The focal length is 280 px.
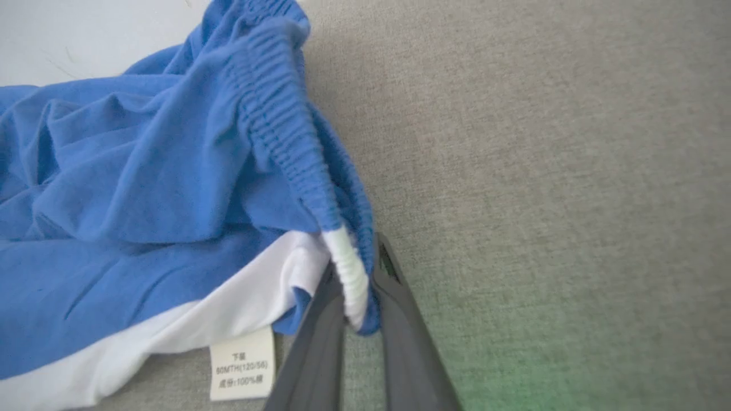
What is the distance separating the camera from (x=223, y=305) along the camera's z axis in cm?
10.0

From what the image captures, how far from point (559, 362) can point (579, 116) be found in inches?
3.67

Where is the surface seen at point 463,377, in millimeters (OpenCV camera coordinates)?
(30, 51, 81)

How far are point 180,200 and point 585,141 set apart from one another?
15.7cm

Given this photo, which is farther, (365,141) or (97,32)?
(97,32)

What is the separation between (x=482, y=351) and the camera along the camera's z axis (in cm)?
8.3

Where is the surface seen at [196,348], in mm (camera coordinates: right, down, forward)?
(-62, 54, 105)

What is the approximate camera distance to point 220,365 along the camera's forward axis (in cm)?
10.1

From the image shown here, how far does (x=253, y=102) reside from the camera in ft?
0.276

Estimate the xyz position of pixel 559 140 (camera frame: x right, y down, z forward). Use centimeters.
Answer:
(7.7, -2.5, 10.8)

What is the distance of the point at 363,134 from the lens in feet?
0.440

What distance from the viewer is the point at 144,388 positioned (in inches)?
4.15

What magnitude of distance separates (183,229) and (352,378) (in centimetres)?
8.4

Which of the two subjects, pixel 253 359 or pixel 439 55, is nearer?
pixel 253 359

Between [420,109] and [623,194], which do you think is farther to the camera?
[420,109]

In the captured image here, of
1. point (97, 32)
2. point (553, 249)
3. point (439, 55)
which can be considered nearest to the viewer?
point (553, 249)

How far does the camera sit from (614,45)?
12.6 centimetres

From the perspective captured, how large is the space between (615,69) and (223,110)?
6.39 inches

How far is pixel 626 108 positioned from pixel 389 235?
0.109m

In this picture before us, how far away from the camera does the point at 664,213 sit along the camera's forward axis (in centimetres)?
8.7

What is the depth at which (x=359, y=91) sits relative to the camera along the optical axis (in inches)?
5.92

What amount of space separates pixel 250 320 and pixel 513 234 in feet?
0.319

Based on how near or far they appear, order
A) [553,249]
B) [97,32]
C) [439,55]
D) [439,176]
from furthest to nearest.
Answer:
[97,32] > [439,55] > [439,176] > [553,249]
